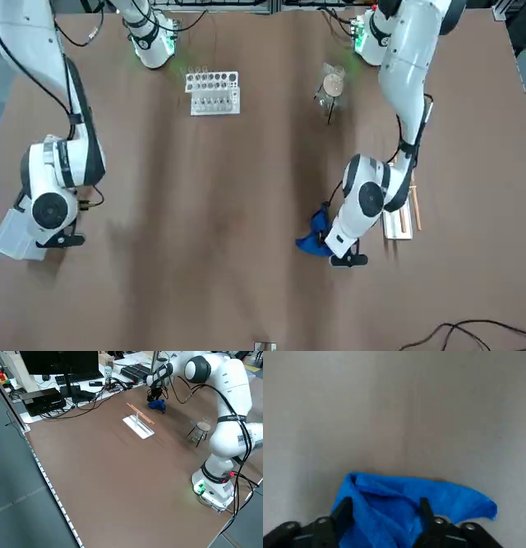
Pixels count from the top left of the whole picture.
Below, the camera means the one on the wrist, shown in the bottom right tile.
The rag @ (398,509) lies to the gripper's right.
